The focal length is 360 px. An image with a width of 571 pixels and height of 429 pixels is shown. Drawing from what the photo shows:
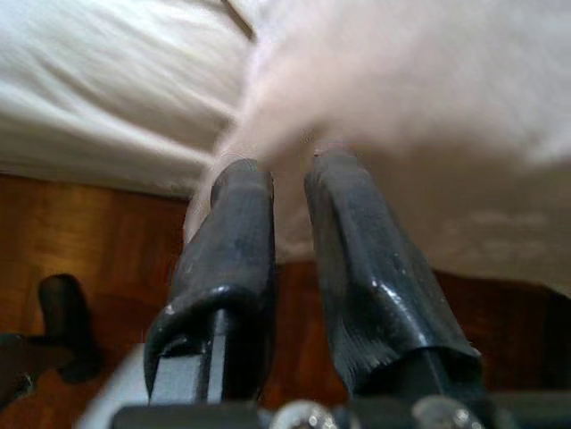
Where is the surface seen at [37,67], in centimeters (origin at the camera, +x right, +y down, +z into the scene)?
(-18.6, -10.8, 26.2)

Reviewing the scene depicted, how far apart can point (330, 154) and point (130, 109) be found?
22.4cm

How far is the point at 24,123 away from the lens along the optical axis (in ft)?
0.91

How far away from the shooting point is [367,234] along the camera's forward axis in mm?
62

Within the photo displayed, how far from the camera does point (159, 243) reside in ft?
2.21

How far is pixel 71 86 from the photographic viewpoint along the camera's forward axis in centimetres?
26.5

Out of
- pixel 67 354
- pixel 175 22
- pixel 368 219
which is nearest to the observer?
pixel 368 219

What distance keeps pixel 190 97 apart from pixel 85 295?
58.2 centimetres

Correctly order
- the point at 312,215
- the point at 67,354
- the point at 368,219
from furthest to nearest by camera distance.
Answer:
the point at 67,354, the point at 312,215, the point at 368,219

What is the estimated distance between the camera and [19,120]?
27.4 centimetres

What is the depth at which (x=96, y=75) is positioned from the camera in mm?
262

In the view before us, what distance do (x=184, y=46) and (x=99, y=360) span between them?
0.65 m

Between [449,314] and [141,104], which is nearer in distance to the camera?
[449,314]

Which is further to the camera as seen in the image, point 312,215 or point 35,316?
point 35,316

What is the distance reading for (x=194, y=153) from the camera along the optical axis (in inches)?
11.24

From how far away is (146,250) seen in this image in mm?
674

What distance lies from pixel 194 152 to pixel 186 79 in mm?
55

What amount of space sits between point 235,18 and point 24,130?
19.0cm

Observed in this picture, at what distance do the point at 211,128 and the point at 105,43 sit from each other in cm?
9.8

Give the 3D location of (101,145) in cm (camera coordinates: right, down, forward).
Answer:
(-15.0, -5.4, 28.5)

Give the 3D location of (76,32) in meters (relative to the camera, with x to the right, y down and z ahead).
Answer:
(-0.155, -0.133, 0.259)

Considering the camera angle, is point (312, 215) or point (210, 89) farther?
point (210, 89)

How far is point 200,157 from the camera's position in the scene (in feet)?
0.94
